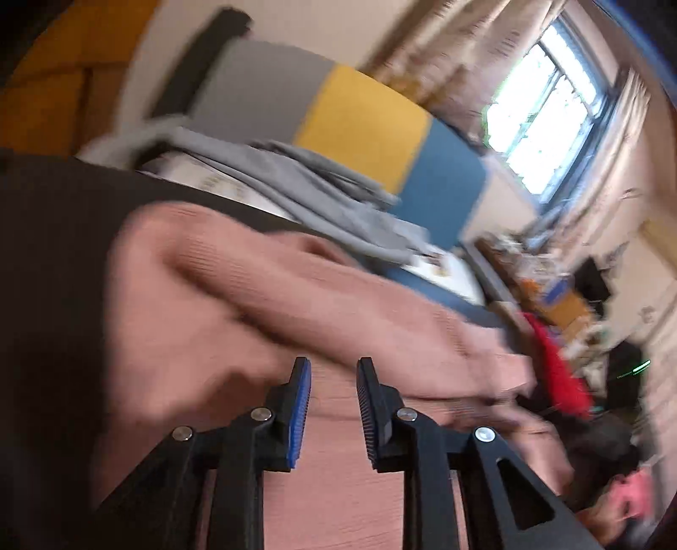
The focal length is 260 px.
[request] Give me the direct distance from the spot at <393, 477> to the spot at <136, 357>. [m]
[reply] Around 0.169m, point to point.
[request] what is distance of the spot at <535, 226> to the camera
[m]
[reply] I'd say 1.263m.
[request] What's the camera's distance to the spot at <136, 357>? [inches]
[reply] I'd say 4.3in.
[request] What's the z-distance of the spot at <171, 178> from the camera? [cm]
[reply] Close to 44.2cm.
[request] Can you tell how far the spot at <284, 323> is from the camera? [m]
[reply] 0.164m, roughly.
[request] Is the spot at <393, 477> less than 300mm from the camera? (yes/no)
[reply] Yes
